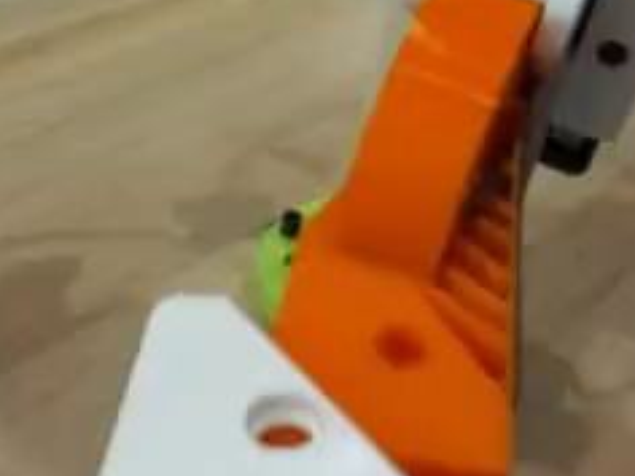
Question: From this vantage point, how far off is the point at (235,68), in inches?
Answer: 21.6

Question: I'd like the distance from the camera to the point at (14,73). Answer in inches.
Answer: 21.2

Question: If you stretched a string from the point at (4,272) straight to the point at (612,84), how long would it be, in inches?
Answer: 11.1

Question: Now determine: the point at (418,138) or the point at (4,272), which is farther from the camera?
Answer: point at (4,272)

Question: Is the camera more than 20 in away from the point at (612,84)?
Answer: No

